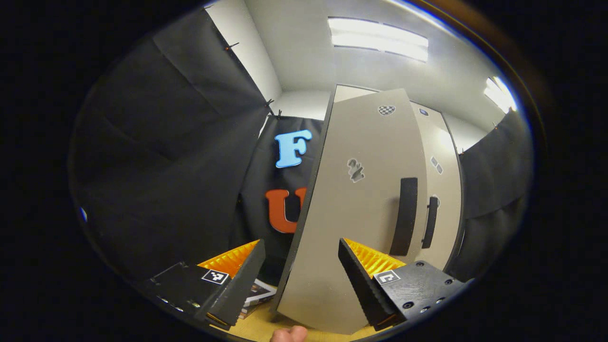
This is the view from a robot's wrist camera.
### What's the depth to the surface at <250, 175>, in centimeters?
The camera is 84.2 centimeters from the surface at <250, 175>.

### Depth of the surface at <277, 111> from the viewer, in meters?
It's roughly 1.225 meters from the lens.

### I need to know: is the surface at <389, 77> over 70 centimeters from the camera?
Yes

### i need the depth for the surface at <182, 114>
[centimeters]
The camera is 42.5 centimeters from the surface at <182, 114>.

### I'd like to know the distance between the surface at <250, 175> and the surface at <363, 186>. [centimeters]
It comes to 68.8 centimeters.

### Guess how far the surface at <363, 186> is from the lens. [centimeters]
Maybe 31.5 centimeters.

